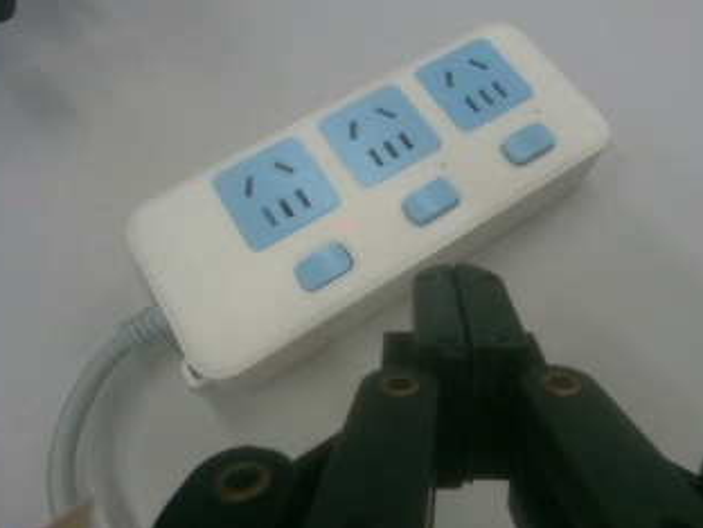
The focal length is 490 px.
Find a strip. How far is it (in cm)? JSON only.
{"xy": [372, 192], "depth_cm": 16.7}
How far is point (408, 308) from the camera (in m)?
0.184
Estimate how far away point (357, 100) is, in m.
0.181
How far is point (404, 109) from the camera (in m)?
0.178
